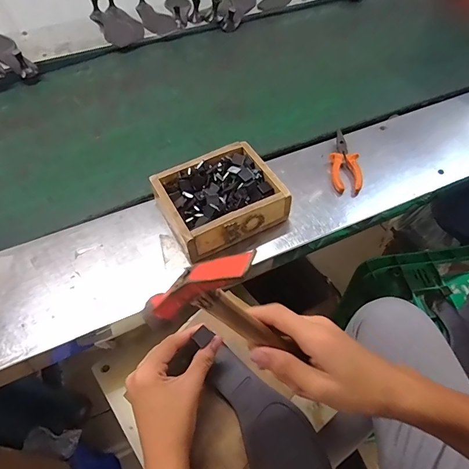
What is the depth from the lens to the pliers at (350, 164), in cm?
66.0
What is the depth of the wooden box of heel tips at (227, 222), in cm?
58.0
